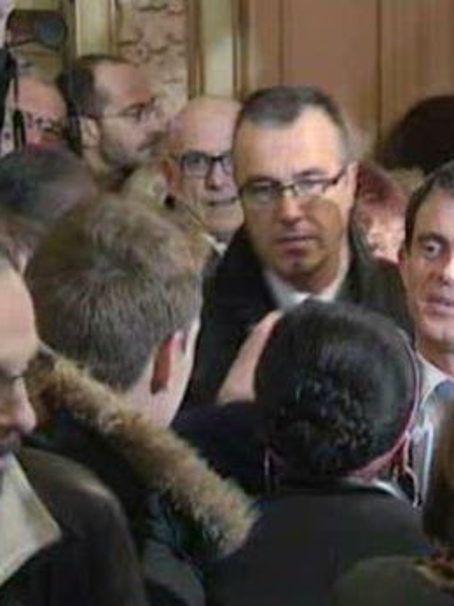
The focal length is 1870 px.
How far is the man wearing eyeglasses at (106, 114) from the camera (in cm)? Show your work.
Edge pixels: (83, 55), (118, 190)
Real size ≈ 33.7 cm
Size in pixels = √((118 - 83)² + (190 - 55)²) = 139 px
Distance from the camera = focal length × real size / size in pixels = 1870 × 33.7 / 139 = 453.4 cm
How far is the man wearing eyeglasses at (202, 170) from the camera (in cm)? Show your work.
Edge pixels: (209, 95), (215, 245)
Real size ≈ 29.9 cm
Size in pixels = √((215 - 209)² + (245 - 95)²) = 150 px
Distance from the camera = focal length × real size / size in pixels = 1870 × 29.9 / 150 = 372.8 cm
